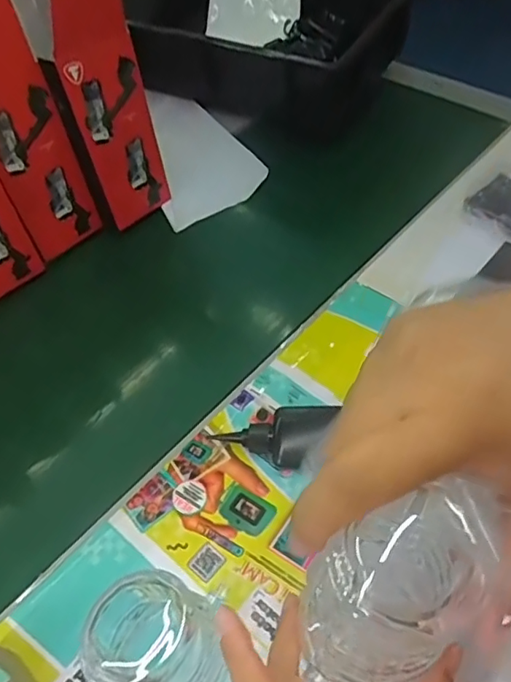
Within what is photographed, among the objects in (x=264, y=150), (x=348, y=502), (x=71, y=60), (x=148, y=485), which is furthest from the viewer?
(x=264, y=150)

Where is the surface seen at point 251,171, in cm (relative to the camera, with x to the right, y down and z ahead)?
(-0.4, -21.6, 72.9)

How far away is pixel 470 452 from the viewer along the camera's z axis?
6.29 inches

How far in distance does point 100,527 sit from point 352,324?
1.002ft

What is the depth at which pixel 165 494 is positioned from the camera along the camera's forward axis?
47.2cm

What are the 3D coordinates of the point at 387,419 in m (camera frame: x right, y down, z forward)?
(0.042, 0.025, 0.172)

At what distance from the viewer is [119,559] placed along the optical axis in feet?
1.457

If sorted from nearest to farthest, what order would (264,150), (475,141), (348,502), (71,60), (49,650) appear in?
(348,502), (49,650), (71,60), (264,150), (475,141)

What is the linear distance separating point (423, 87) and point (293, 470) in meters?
0.759

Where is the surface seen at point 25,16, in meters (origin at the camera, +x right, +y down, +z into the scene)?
(-0.256, -0.362, 0.662)

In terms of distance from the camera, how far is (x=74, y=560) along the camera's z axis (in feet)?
1.475

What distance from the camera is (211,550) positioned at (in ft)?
1.442

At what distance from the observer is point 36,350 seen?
75.7 centimetres

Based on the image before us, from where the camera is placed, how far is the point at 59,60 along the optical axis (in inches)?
21.80

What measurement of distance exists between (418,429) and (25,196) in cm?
56.7

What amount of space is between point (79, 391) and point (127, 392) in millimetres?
68

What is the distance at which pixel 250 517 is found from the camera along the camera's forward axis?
457 mm

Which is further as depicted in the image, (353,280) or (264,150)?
(264,150)

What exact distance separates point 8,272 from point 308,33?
507 mm

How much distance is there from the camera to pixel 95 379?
813 mm

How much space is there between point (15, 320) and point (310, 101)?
0.473m

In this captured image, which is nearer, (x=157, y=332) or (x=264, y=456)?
(x=264, y=456)

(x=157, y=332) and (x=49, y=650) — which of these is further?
(x=157, y=332)
